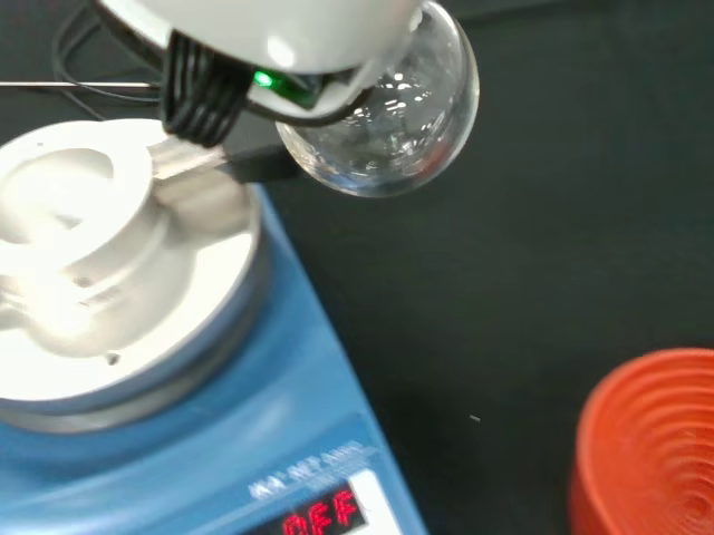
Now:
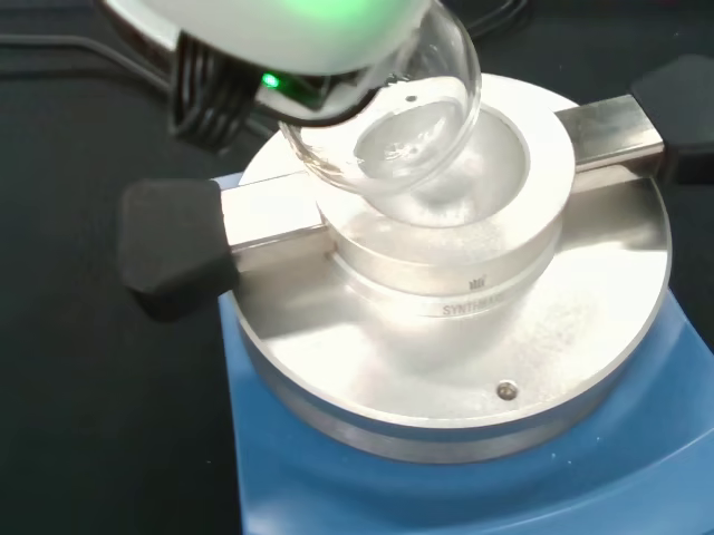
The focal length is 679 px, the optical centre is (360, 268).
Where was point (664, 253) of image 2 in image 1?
[248, 235]
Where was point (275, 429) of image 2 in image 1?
out of view
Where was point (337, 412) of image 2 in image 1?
out of view
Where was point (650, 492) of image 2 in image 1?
[255, 419]
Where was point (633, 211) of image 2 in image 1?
[230, 210]
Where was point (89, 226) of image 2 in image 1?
out of view
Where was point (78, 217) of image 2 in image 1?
out of view
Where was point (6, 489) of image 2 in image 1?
out of view
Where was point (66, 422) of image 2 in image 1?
out of view
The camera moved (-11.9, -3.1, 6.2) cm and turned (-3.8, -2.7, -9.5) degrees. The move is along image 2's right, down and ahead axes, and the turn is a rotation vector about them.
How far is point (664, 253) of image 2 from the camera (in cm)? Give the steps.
Match in image 1: (248, 235)
Lens distortion: small
With the camera's turn undone = (248, 235) rotated by (3.8, 2.7, 9.5) degrees = (291, 175)
Shift in x = 291 - 664 = -373 px
Pixels from centre = 291 - 360 = -69 px
Depth = (focal length * move right - pixels from centre * move ahead) / shift = (679 * (-11.9) - (-69) * 6.2) / (-373) = (-8080.1 - (-427.8)) / (-373) = -7652.3 / (-373) = 20.5 cm
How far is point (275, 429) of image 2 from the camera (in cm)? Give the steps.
Match in image 1: out of view, so can't triangulate
Depth by eye ≈ 22.0 cm
